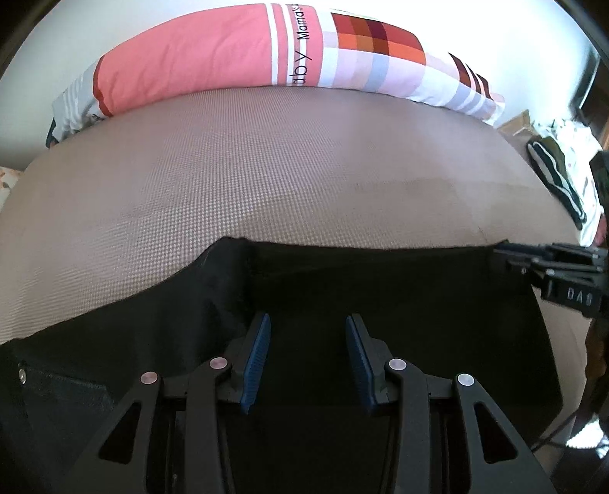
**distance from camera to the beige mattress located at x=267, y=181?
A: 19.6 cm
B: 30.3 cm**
A

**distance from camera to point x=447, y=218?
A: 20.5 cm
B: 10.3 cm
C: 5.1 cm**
A

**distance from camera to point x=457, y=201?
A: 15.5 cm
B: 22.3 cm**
B

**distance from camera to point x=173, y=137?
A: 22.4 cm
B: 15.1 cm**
A

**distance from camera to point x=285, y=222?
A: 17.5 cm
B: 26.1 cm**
A

